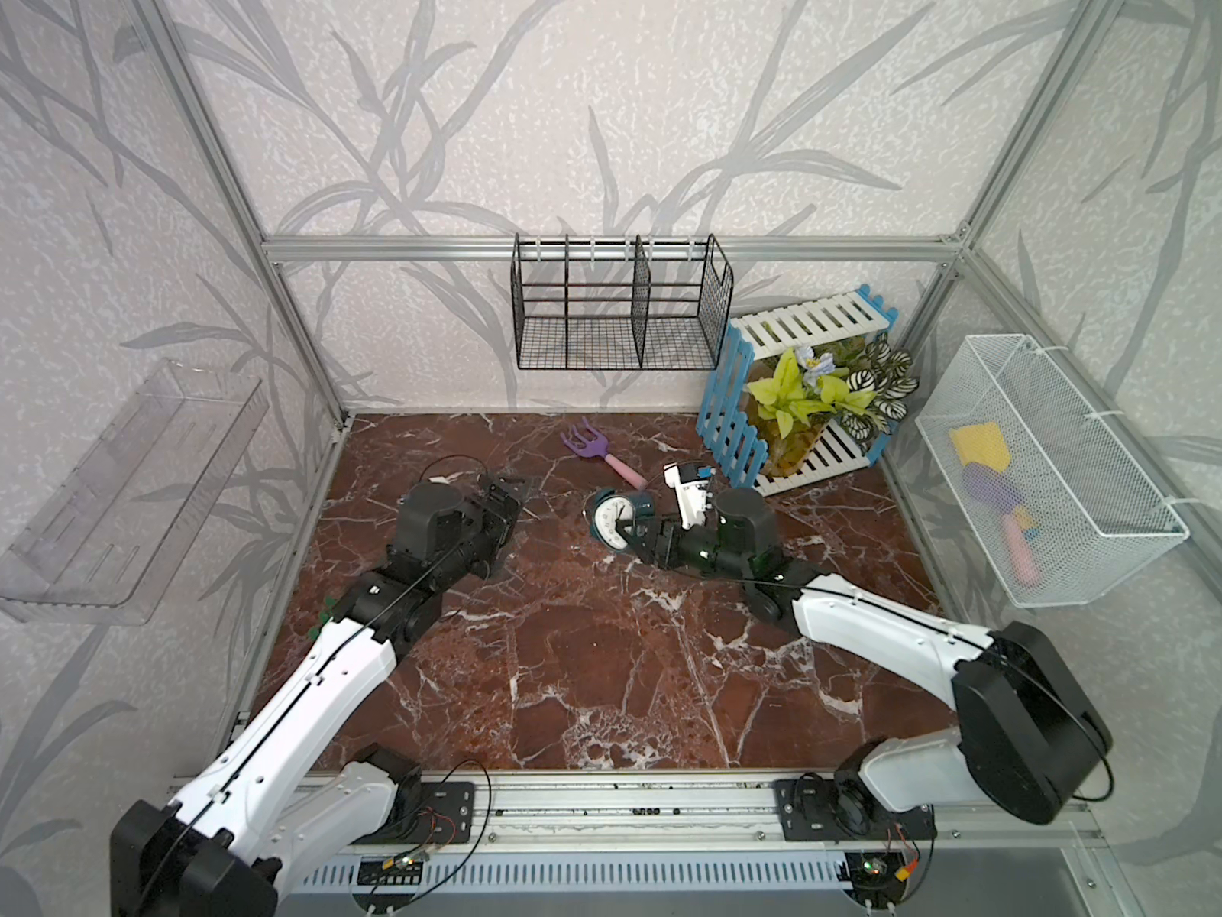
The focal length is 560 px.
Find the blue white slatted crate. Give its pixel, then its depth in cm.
(728, 419), 103.8 cm
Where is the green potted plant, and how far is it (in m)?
(856, 387), 0.899 m
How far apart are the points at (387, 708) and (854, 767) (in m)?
0.64
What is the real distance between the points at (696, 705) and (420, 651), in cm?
43.8
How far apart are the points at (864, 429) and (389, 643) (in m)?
0.75
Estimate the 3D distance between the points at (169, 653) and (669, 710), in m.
0.71
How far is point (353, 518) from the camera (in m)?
1.06
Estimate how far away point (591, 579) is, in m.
0.98
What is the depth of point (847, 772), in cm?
66.0
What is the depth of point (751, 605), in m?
0.65
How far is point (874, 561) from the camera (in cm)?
100.5
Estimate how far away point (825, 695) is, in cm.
85.2
